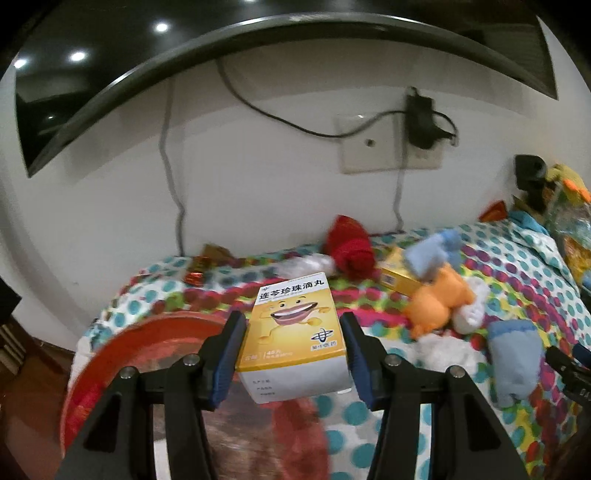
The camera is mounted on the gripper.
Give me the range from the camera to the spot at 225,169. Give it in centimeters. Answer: roughly 30.3 centimeters
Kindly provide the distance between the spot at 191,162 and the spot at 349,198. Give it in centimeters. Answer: roughly 24.6 centimeters
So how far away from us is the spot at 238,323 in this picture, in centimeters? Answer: roughly 10.0 centimeters
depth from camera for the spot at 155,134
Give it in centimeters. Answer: roughly 25.8 centimeters
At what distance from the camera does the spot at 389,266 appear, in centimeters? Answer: roughly 26.6 centimeters
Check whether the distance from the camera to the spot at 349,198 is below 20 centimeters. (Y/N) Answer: N
